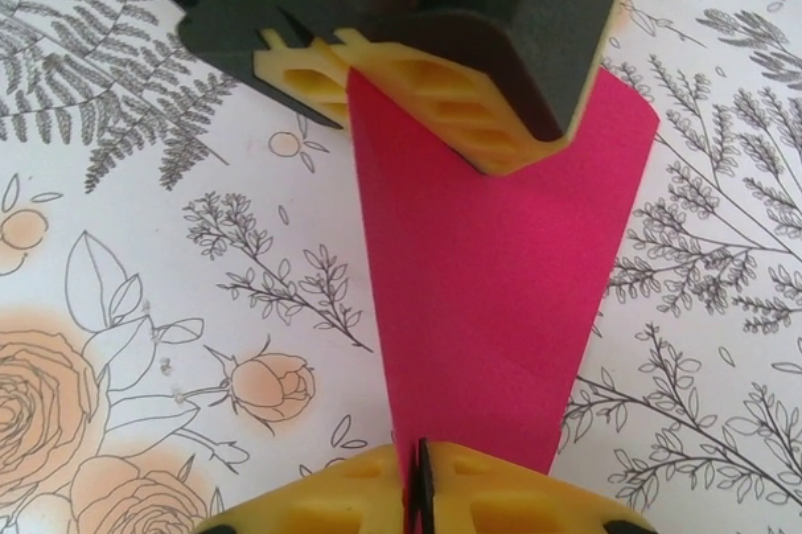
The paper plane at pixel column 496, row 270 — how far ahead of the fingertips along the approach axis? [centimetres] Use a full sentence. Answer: The gripper's remaining advance to be level with the paper plane at pixel column 496, row 270 is 4.6 cm.
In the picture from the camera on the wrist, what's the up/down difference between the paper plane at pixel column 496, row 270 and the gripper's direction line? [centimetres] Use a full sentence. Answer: The up/down offset of the paper plane at pixel column 496, row 270 from the tool axis, in the end effector's frame, is 1.7 cm up.
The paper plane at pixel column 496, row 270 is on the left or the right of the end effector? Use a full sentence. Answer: Aligning the TCP with the paper plane at pixel column 496, row 270 requires a shift to the right.
